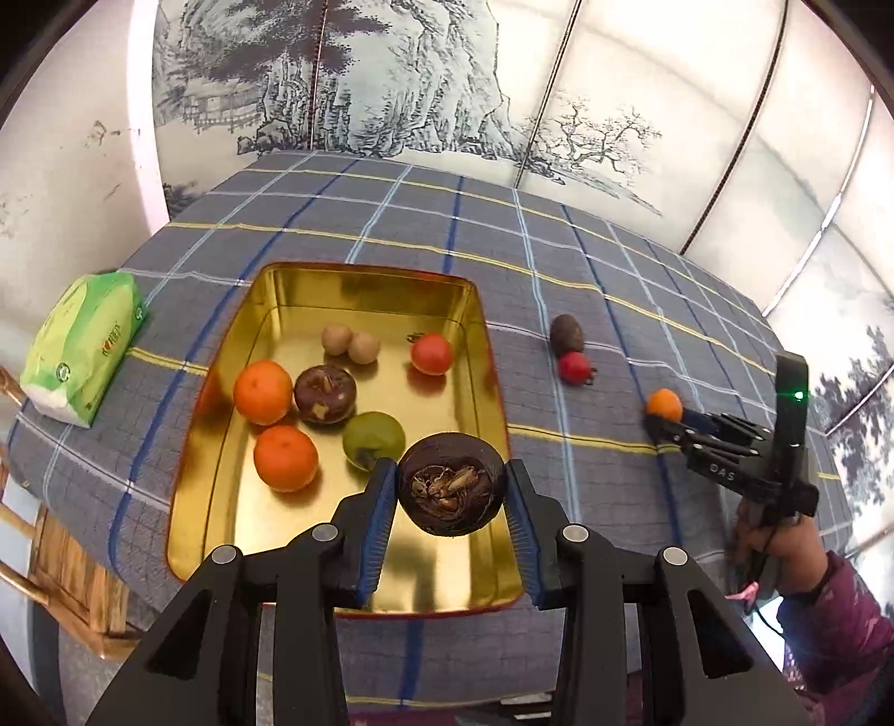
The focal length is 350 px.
Input: Scanning the photo from the right edge inward, does the red tomato @ column 429, row 354 show up earlier than the dark brown fruit @ column 566, row 336?
Output: no
Input: Along the camera's left-right direction, which way would the dark brown fruit @ column 566, row 336 have to move to get farther from the red tomato @ column 429, row 354: left or right?
Output: right
Input: Scanning the photo bottom row first and moving up, which gets encountered later, the dark purple-brown fruit @ column 451, row 477 or the red tomato @ column 429, row 354?
Output: the red tomato
Input: Were both items moved onto the same ray from the camera without changing their distances, which would be the occluded one, the red tomato @ column 429, row 354 or the dark purple-brown fruit @ column 451, row 477?
Output: the red tomato
